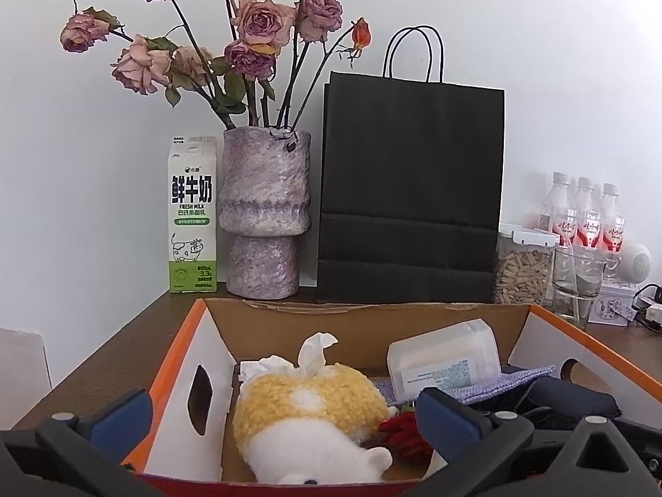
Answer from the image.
What's nearer the camera in this picture, the milk carton or the lavender cloth?
[a] the lavender cloth
[b] the milk carton

a

If I'm looking through this camera, how far away is the black paper bag?
[a] 52.8 cm
[b] 95.1 cm

a

The black paper bag located at (410, 153) to the lavender cloth located at (478, 392), how far?
[a] 72.1 cm
[b] 39.6 cm
[c] 131.2 cm

b

Please estimate the real-world length of the milk carton, taking its longest visible dimension.
[a] 23.1 cm
[b] 7.7 cm
[c] 40.1 cm
[d] 13.3 cm

a

